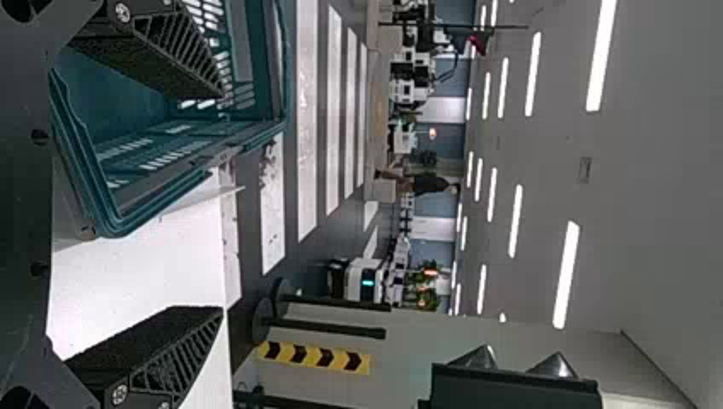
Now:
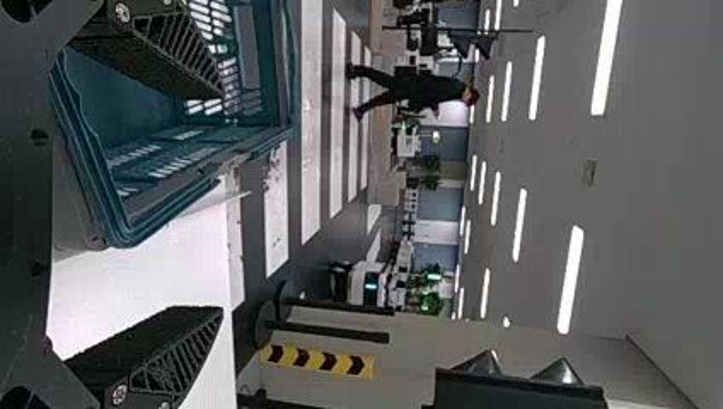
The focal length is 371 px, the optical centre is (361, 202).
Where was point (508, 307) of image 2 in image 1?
[505, 303]
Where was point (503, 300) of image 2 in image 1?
[500, 296]
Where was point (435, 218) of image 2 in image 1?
[432, 215]
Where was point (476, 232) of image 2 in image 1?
[473, 228]
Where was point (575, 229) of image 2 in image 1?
[570, 224]
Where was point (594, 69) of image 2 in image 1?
[589, 65]
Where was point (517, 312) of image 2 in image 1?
[513, 307]
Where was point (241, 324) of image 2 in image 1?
[237, 321]
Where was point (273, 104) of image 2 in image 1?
[266, 98]
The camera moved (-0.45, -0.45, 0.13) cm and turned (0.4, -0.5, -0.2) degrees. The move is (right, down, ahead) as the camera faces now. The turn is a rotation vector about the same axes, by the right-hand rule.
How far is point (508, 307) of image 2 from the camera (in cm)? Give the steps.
Same point in image 1: (505, 303)
Lens distortion: small
With the camera's turn undone = (505, 303) rotated by (-0.4, 0.5, 0.2) degrees = (509, 307)
Parallax in x = 509 − 508 = 1 px, too small to triangulate
Depth by eye ≈ 641.6 cm
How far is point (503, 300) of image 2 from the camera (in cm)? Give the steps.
Same point in image 1: (500, 296)
Lens distortion: small
With the camera's turn undone = (500, 296) rotated by (-0.4, 0.5, 0.2) degrees = (504, 300)
Parallax in x = 504 − 503 = 1 px, too small to triangulate
Depth by eye ≈ 682.3 cm
